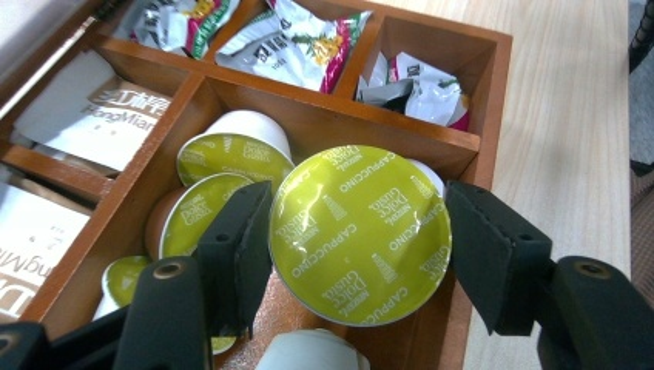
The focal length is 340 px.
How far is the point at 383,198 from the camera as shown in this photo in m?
0.087

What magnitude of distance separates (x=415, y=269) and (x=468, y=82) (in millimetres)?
127

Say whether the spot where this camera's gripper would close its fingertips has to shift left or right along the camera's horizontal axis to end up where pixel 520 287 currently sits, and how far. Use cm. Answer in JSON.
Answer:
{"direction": "right", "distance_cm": 2.7}

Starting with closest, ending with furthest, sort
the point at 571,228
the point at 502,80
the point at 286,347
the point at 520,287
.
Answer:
1. the point at 520,287
2. the point at 286,347
3. the point at 502,80
4. the point at 571,228

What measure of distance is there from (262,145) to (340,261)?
0.068 m

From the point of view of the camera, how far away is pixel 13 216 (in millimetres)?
130

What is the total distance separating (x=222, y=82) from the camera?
14.7 centimetres

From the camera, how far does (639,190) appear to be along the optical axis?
22.1 cm

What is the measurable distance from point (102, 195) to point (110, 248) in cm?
2.0

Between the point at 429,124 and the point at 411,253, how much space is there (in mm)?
68

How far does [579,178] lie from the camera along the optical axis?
179mm

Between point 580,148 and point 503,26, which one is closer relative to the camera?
point 580,148

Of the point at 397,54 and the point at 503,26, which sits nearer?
the point at 397,54

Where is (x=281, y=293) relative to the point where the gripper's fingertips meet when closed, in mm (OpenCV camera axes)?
(-29, 39, 29)

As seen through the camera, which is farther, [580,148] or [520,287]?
[580,148]

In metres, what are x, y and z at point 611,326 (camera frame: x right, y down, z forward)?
(0.041, 0.020, 0.048)

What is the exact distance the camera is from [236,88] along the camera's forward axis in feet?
0.481

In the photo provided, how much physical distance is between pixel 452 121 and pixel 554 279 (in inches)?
4.24

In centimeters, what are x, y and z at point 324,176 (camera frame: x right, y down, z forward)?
(-0.1, -0.2, 8.8)

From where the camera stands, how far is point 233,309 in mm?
70

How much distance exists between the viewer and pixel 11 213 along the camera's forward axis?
130 mm

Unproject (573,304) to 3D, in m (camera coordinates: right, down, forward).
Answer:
(0.039, 0.019, 0.053)

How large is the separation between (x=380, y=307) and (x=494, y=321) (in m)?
0.026

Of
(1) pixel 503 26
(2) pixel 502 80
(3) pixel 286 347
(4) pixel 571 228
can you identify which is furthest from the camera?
(1) pixel 503 26

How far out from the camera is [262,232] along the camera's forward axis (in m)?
0.087

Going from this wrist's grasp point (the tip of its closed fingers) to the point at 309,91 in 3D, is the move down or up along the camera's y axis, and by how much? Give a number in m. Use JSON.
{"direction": "up", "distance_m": 0.047}

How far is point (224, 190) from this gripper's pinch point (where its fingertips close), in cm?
5.3
